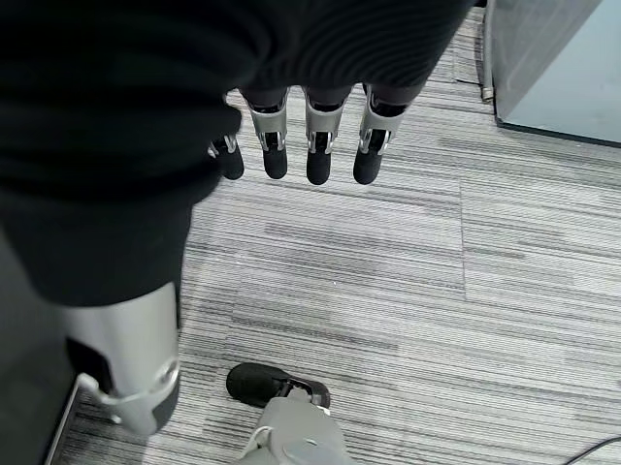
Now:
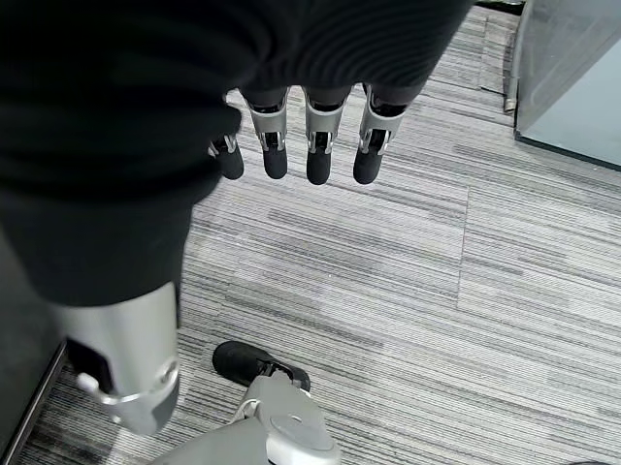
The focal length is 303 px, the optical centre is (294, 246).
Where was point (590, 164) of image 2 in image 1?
[573, 141]
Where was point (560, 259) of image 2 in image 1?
[559, 238]
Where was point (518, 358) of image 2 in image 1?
[533, 342]
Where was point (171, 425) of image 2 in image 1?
[192, 459]
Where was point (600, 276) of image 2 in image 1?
[599, 250]
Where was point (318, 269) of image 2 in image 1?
[323, 278]
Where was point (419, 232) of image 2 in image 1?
[417, 229]
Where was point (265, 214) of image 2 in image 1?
[261, 229]
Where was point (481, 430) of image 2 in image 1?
[508, 420]
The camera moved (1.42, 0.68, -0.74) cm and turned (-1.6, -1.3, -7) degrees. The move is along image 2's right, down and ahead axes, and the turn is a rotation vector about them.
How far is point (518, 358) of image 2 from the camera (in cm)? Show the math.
Match in image 1: (533, 342)
Lens distortion: small
With the camera's turn undone = (533, 342) rotated by (1.6, 1.3, 7) degrees = (529, 363)
Disparity in x = 529 - 518 = 11 px
Pixels from centre = 529 - 294 = 235 px
Depth = (focal length × move right - pixels from centre × move ahead) / disparity = (303 × 1.42 - 235 × (-0.74)) / 11 = (430.26 - (-173.9)) / 11 = 604.16 / 11 = 54.9 cm
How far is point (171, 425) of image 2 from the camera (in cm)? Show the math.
Match in image 1: (192, 459)
Lens distortion: small
With the camera's turn undone = (192, 459) rotated by (1.6, 1.3, 7) degrees = (177, 432)
Disparity in y = 432 - 425 = 7 px, too small to triangulate
Depth by eye ≈ 51.2 cm
